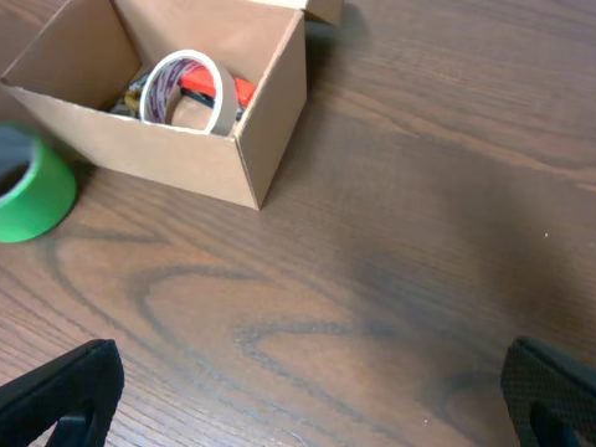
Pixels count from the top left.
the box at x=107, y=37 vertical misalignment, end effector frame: 73 millimetres up
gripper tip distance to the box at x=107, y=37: 386 millimetres
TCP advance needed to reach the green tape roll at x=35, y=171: 223 millimetres
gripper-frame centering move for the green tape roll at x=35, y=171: 213 millimetres to the left, 22 millimetres down
